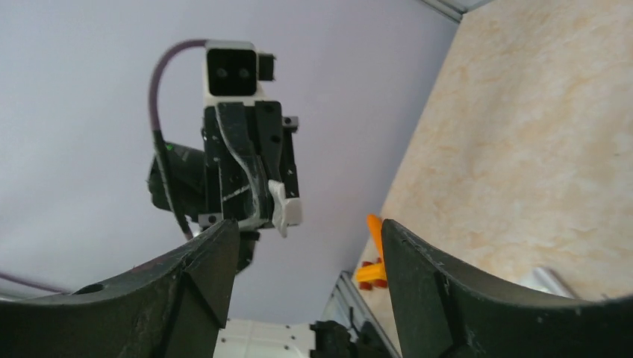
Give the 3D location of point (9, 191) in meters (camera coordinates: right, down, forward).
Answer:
(-0.660, 0.022, 0.685)

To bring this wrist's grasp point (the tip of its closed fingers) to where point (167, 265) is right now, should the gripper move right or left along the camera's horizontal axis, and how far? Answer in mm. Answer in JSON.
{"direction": "left", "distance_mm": 38}

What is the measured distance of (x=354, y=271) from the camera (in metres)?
0.891

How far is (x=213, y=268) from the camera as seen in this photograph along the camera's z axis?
0.363 feet

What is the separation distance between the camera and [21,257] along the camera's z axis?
28.14 inches

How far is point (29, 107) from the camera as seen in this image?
0.664 meters

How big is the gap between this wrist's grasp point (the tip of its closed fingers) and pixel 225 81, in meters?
0.175

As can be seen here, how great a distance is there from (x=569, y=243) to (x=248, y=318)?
2.428 feet

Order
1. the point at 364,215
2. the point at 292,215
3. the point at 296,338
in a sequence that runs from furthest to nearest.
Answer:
the point at 364,215, the point at 296,338, the point at 292,215

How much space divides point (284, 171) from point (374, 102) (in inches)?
25.23

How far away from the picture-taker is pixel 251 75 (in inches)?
10.78

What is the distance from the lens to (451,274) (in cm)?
8.4

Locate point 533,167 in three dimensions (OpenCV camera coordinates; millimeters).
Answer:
(298, -19, 440)

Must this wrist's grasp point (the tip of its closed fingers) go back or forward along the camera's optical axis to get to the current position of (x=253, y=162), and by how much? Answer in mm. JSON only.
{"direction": "forward", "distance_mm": 57}

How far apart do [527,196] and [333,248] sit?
520 millimetres

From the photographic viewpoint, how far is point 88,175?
711mm

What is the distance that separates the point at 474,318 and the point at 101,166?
829 mm

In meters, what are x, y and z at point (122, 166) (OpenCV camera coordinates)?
(-0.437, -0.033, 0.722)

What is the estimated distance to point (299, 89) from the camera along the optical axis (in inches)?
30.35

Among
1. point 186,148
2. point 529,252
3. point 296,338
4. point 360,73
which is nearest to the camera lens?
point 186,148

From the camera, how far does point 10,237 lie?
70.2 centimetres

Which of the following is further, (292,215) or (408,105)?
(408,105)

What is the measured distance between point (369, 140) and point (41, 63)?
2.414 feet

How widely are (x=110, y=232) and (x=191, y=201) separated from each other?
22.04 inches

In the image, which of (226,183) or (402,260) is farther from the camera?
(226,183)

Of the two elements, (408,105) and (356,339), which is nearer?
(356,339)

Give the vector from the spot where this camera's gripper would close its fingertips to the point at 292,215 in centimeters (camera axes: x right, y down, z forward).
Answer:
(-0.9, -0.1, 3.1)
